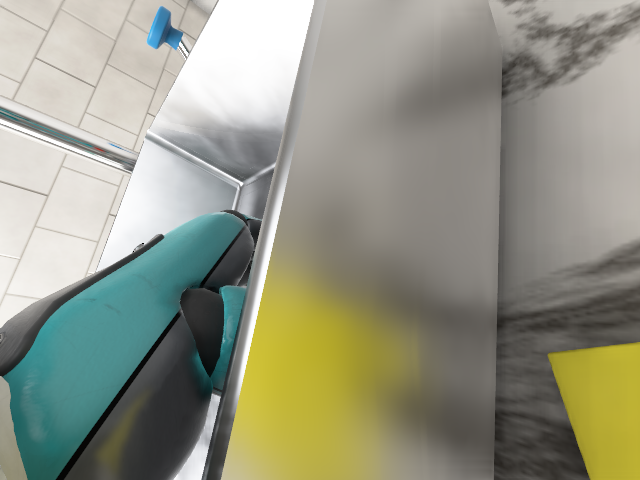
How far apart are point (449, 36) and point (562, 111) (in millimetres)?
76

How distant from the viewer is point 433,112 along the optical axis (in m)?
0.094

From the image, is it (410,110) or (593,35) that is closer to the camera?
(410,110)

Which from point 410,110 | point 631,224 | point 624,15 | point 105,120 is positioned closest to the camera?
point 410,110

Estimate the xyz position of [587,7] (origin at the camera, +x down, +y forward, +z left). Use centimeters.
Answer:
(-11.1, 14.9, -12.8)

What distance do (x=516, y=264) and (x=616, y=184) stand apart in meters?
0.046

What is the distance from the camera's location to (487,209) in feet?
0.433

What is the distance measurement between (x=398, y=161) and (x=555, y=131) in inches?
4.56

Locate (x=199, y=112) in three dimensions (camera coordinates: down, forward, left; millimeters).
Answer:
(-129, 316, 122)

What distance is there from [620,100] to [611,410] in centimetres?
12.1

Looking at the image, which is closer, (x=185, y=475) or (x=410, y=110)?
(x=410, y=110)

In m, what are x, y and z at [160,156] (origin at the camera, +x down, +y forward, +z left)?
(-0.104, 0.388, 0.198)

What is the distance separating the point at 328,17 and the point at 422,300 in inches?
2.64

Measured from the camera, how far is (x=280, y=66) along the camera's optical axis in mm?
236

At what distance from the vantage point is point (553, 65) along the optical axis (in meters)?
0.154

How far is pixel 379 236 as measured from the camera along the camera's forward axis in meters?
0.068

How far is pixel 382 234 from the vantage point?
6.9cm

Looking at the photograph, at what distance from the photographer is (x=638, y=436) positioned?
7.7cm

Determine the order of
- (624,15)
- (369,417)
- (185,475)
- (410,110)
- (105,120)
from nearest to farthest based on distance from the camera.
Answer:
(369,417)
(410,110)
(624,15)
(185,475)
(105,120)

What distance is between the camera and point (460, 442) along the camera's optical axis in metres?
0.096

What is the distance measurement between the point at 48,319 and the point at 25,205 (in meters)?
0.887

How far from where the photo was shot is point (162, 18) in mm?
399

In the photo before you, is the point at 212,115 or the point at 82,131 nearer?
the point at 212,115
